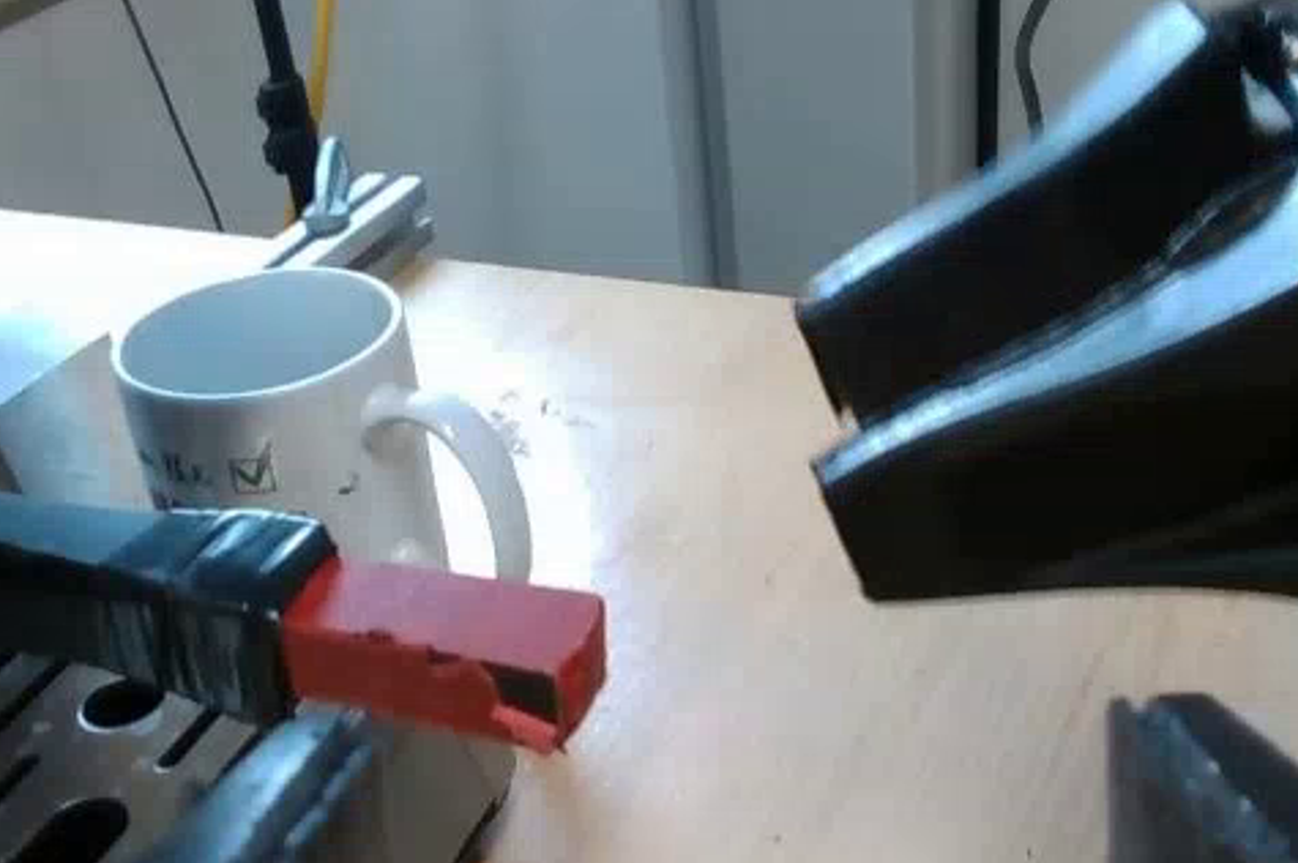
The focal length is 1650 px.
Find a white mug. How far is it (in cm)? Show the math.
Location: (340, 408)
Endpoints: (119, 381), (495, 434)
Span in the image = sqrt((495 - 119)^2 + (434 - 381)^2) = 380 px
True span ≈ 9.9 cm
Depth = focal length * true span / span in the image = 1650 * 9.9 / 380 = 43.0 cm
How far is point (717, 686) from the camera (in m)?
0.463
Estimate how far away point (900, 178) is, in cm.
128.4
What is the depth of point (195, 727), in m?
0.374
